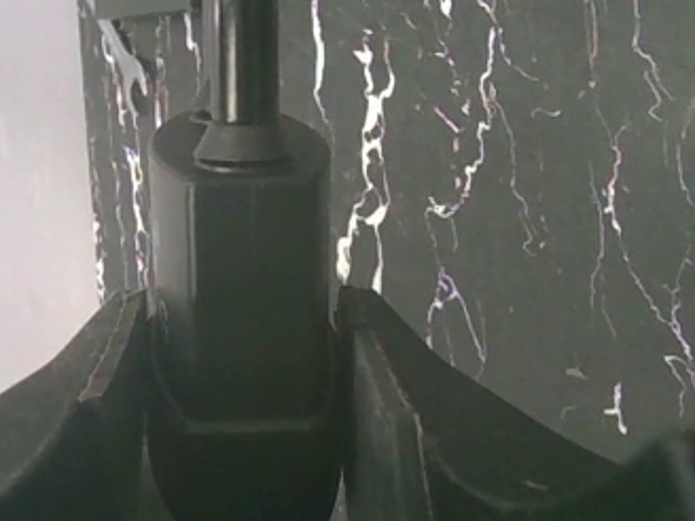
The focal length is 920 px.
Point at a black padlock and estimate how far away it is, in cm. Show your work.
Pixel: (248, 363)
Endpoints: (151, 185), (327, 185)
Apparent size = 327 - 151 = 176 px
Physical size ≈ 2.3 cm
Depth = focal length × physical size / apparent size = 920 × 2.3 / 176 = 12.0 cm
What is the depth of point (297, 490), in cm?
12.9
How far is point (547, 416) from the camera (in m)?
0.33
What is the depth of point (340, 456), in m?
0.13
